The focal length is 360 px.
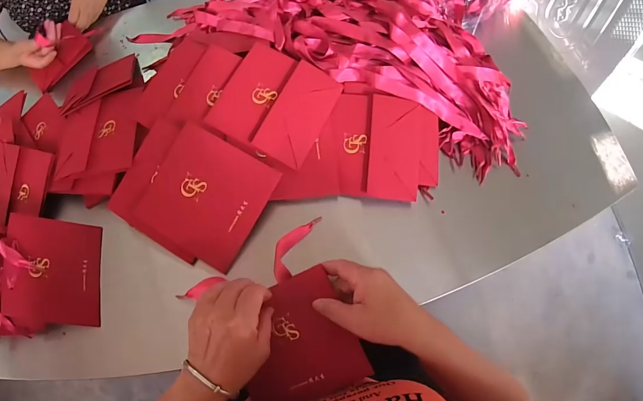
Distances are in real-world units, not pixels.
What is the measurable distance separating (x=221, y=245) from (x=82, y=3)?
576mm

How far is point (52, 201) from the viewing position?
16.65 inches

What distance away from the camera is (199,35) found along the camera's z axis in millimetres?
516

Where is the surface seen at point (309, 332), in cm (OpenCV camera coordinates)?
(-1.2, 14.5, 37.3)

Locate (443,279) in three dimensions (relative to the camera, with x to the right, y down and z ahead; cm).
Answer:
(17.5, 11.5, 48.2)

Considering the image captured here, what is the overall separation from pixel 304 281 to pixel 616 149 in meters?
0.655

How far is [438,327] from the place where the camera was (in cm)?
31.2

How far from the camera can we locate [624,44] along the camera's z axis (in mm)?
966

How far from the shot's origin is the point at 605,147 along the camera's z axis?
522 mm

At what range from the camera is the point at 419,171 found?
0.452 metres

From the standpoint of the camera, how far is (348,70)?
0.471 metres

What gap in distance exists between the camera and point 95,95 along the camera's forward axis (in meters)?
0.434

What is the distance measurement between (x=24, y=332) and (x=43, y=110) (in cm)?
37.5

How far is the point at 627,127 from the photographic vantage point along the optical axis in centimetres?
114.0

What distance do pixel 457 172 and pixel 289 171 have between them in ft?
0.792

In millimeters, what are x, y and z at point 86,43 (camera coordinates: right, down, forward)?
(-450, -296, 522)
